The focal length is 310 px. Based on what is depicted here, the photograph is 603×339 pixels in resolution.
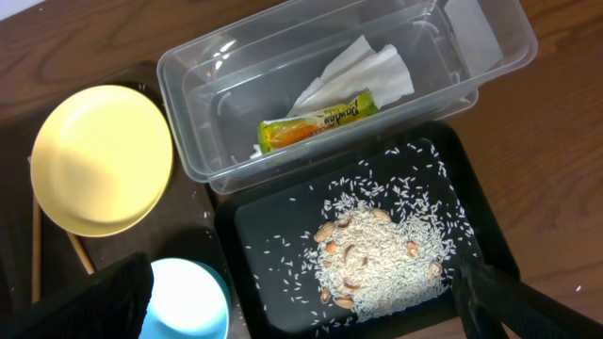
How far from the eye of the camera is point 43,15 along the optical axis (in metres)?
0.424

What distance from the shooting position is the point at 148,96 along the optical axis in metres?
0.391

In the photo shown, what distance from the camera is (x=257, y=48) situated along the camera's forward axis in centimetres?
32.7

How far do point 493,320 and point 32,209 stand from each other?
0.499 meters

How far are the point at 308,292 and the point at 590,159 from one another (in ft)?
1.109

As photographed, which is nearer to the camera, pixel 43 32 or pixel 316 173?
pixel 316 173

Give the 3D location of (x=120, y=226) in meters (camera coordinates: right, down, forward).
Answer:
(-0.214, 0.070, 0.364)

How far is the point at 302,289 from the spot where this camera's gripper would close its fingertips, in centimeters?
26.3

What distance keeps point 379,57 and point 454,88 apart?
0.308 feet

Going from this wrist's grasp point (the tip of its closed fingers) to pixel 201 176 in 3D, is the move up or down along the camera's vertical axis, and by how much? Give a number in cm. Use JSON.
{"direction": "up", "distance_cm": 2.7}

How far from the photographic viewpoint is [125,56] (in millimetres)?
403

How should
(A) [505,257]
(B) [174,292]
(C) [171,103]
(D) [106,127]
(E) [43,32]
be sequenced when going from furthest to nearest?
(E) [43,32]
(D) [106,127]
(B) [174,292]
(A) [505,257]
(C) [171,103]

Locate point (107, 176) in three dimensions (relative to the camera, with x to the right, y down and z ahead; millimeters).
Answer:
(-240, 11, 382)

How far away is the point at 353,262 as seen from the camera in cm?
33.4

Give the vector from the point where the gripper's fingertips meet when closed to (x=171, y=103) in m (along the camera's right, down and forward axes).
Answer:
(-0.118, -0.096, 0.189)

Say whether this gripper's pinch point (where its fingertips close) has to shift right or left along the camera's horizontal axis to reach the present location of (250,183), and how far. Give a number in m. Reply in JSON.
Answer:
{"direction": "left", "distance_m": 0.057}

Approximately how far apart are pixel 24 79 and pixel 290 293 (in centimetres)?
45.5

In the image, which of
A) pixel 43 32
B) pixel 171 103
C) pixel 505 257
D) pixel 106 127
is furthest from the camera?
pixel 43 32

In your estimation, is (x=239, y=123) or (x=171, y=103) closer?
(x=171, y=103)

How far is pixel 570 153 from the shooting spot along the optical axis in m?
0.330

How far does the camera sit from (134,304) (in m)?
0.086

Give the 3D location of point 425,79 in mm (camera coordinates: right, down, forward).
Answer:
(148, -103, 355)

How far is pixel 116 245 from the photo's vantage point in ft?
1.214

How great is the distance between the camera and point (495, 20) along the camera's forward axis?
291 mm

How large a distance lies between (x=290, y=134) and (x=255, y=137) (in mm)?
59

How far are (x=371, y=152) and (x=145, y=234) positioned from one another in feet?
0.938

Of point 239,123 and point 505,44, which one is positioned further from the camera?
point 239,123
